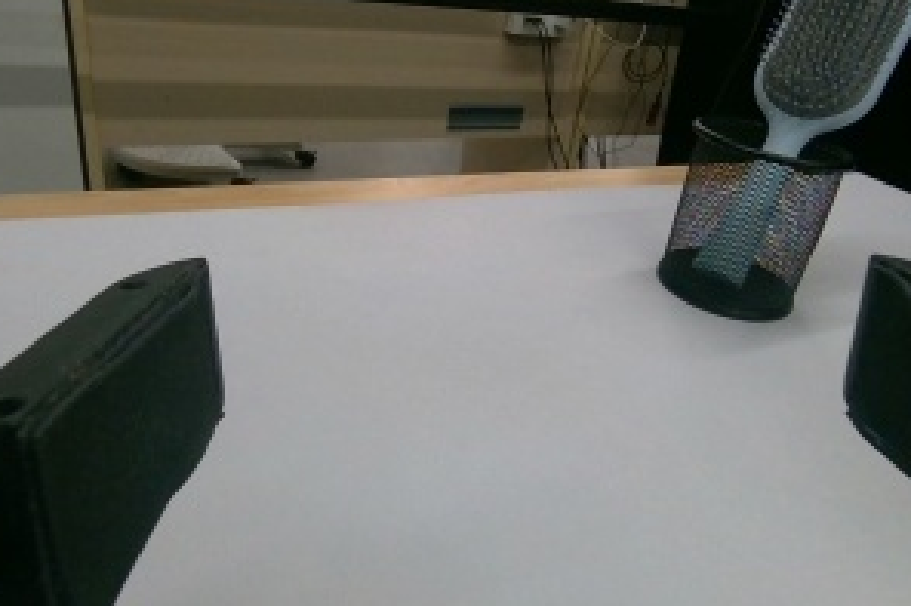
**Question:** Measured horizontally, which side edge of the photo is a longer distance from the cup: right or left?
**Answer:** left

**Question:** Say someone nudges the cup straight toward the middle of the picture. Would it slide right or left?
**Answer:** left

